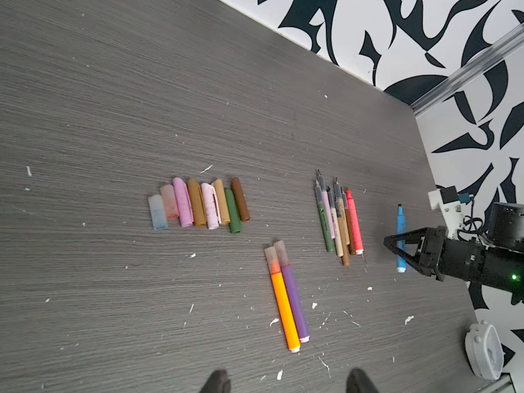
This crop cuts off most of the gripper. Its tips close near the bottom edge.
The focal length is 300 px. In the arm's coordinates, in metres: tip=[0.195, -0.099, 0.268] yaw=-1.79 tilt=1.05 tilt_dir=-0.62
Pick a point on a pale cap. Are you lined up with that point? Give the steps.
Pale cap: at (270, 253)
Going straight down, the gripper lands at: (127, 383)
Offset right in the image: about 0.154 m
Offset up in the image: about 0.151 m
Image right, in the arm's axes = (cos(yaw), sin(yaw)) = (cos(-1.79), sin(-1.79)) = (-0.217, -0.976)
Image up, in the arm's axes = (-sin(yaw), cos(yaw)) = (0.976, -0.217)
Move = offset right * image right + offset up * image up = 0.154 * (-0.217, -0.976) + 0.151 * (0.976, -0.217) = (0.114, -0.183) m
Target = tip + move = (0.195, -0.099) + (0.114, -0.183) = (0.309, -0.282) m
Length of the move = sqrt(0.114^2 + (-0.183)^2) = 0.216 m
Lined up (within 0.02 m)? 0.216 >= 0.02, so no
